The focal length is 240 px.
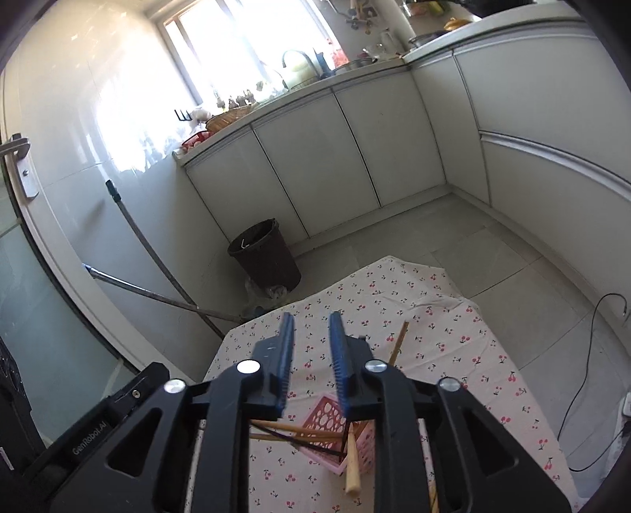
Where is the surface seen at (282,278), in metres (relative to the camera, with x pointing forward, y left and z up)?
(1.057, 0.127, -0.074)

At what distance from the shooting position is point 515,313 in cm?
50.3

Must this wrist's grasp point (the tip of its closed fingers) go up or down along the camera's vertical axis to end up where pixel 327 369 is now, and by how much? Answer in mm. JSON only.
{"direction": "down", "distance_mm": 148}

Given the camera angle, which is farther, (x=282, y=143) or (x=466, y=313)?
(x=282, y=143)

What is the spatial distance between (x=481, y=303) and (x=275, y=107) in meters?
1.091

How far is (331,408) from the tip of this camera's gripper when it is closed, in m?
0.179

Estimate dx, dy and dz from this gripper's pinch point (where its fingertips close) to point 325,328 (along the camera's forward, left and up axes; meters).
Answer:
(0.339, -0.026, -0.097)

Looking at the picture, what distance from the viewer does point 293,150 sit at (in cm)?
102.2

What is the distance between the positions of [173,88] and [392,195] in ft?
5.048

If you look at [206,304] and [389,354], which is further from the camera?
[206,304]

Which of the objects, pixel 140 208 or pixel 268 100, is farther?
pixel 268 100

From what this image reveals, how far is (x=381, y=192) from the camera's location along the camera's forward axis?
114.4 cm

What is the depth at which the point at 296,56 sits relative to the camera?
1.052 m

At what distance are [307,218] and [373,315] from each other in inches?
32.96

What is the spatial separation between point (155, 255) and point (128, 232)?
15.0 cm

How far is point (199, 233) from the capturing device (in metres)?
1.007

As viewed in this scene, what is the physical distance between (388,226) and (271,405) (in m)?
1.229

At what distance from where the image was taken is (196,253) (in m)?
0.947

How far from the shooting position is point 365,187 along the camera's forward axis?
44.35 inches

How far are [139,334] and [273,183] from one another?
880 millimetres

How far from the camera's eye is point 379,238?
1140 mm

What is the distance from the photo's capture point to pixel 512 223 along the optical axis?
68.9cm

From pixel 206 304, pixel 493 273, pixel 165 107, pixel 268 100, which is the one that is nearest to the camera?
pixel 493 273

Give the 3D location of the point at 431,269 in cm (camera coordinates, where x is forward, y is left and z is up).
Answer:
(50.7, -27.3, -1.9)

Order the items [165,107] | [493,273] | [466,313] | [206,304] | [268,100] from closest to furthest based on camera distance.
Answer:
[466,313] < [493,273] < [206,304] < [165,107] < [268,100]

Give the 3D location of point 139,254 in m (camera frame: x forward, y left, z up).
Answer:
(0.630, 0.544, 0.022)

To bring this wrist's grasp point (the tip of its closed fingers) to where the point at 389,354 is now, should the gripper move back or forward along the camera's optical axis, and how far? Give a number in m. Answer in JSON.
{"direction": "forward", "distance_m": 0.225}
